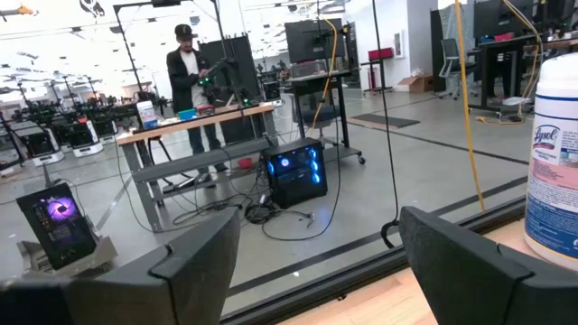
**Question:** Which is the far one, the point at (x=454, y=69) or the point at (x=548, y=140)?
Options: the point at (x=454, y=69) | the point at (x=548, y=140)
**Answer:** the point at (x=454, y=69)

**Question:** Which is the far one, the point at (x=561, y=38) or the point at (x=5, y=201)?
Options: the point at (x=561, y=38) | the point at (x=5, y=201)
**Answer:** the point at (x=5, y=201)

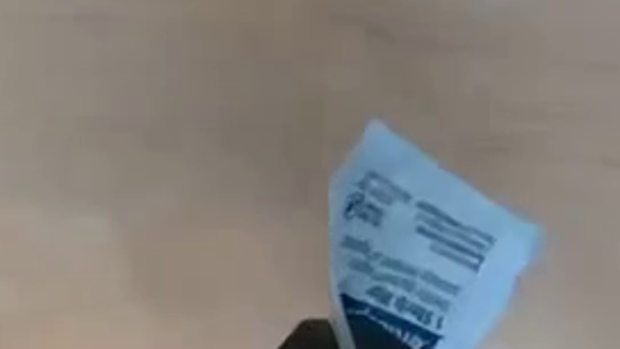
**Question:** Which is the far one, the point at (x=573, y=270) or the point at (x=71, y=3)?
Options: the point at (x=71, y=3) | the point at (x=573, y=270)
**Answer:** the point at (x=573, y=270)

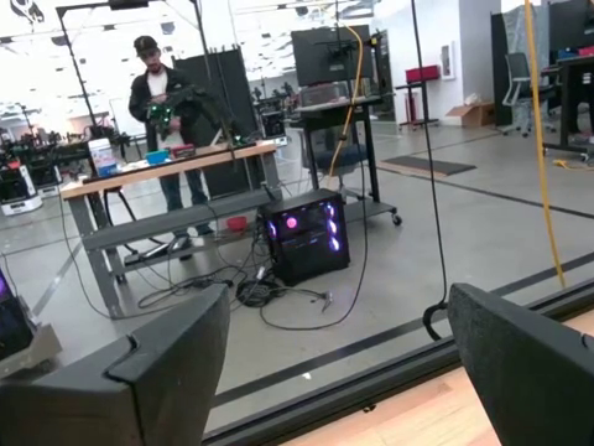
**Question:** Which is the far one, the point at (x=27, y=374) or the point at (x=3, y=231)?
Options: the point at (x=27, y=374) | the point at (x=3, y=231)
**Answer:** the point at (x=3, y=231)

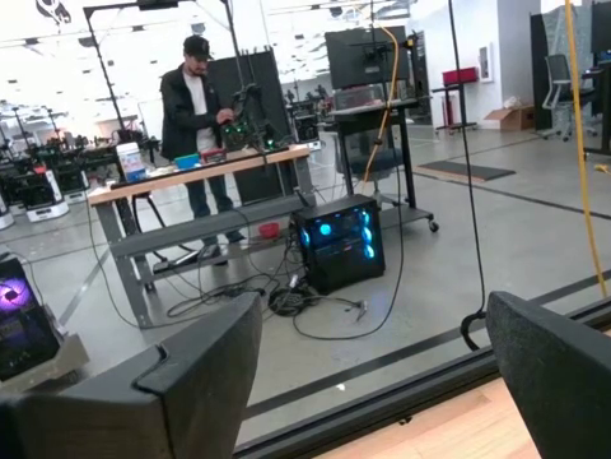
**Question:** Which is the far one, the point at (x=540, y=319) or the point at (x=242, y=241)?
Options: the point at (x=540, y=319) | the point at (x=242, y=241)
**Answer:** the point at (x=242, y=241)

